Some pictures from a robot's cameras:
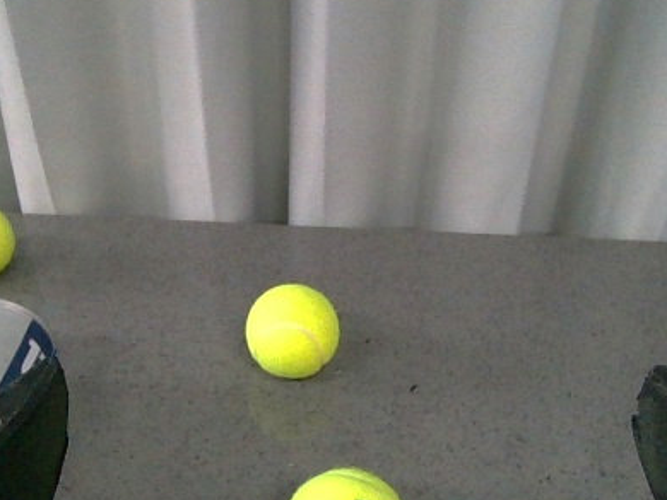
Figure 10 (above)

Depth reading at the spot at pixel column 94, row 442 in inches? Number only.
17.4
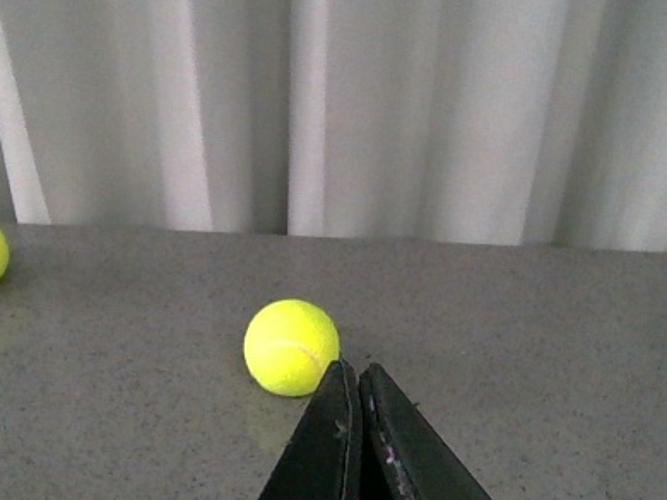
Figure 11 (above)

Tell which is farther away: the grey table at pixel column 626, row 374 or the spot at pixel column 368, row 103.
spot at pixel column 368, row 103
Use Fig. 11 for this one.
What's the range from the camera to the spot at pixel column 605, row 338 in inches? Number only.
22.6
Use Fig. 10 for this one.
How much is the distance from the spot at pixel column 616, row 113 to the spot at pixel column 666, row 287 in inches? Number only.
6.7
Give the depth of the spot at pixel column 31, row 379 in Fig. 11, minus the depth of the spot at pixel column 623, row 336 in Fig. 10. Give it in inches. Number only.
-3.1
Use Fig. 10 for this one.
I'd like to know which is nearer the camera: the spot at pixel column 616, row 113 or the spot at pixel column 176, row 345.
spot at pixel column 176, row 345
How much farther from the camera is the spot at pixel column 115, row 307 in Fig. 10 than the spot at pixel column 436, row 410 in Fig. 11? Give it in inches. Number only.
2.9
